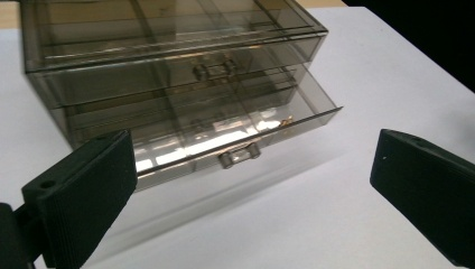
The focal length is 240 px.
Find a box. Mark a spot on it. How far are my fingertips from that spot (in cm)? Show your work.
Where the fingertips would meet: at (258, 150), depth ≈ 11.4 cm
Box: at (139, 62), depth ≈ 16.2 cm
Ahead = object depth − fingertip depth = 16.2 − 11.4 = 4.8 cm
Right of the fingertips ≈ -7.5 cm
Down from the fingertips ≈ -5.6 cm
Distance = √(ahead² + right² + down²) = √(4.8² + (-7.5)² + (-5.6)²) = 10.5 cm
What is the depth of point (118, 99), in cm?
18.7
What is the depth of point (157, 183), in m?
0.18
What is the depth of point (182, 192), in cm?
21.7
